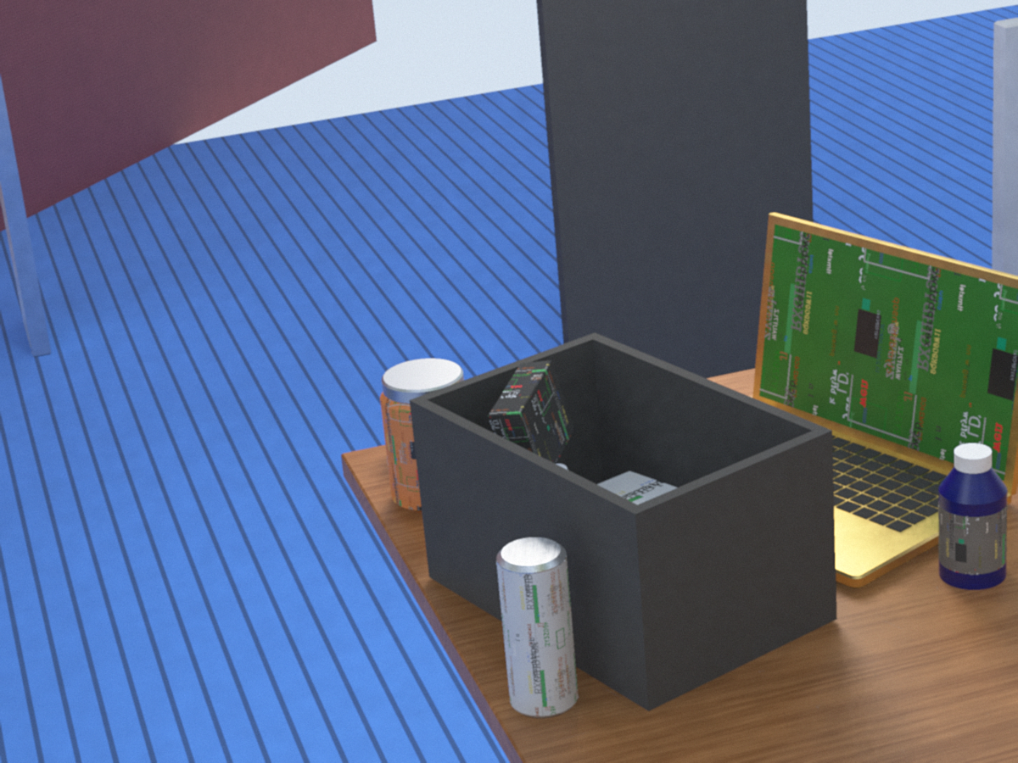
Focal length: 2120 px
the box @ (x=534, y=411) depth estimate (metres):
1.76
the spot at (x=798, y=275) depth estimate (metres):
2.04
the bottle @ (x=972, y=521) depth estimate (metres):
1.73
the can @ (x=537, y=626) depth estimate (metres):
1.60
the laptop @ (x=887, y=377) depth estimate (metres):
1.97
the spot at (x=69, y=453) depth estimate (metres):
4.31
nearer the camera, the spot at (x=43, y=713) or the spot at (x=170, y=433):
spot at (x=43, y=713)
